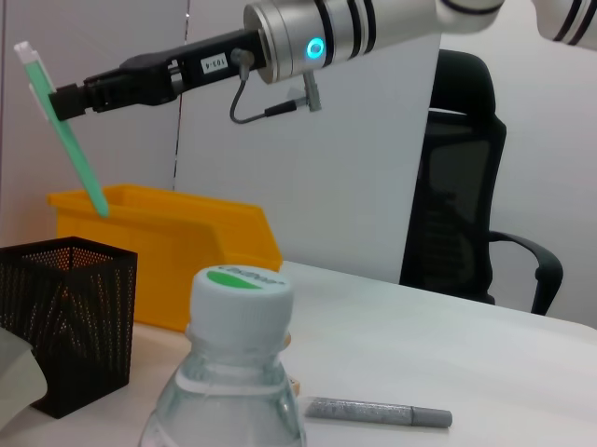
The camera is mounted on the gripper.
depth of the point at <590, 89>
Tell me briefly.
Estimated at 226.0 cm.
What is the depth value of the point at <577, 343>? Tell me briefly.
Depth: 68.8 cm.
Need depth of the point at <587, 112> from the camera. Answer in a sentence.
The camera is 227.7 cm from the point at <587, 112>.
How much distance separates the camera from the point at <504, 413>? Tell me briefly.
Roughly 48.9 cm from the viewpoint.
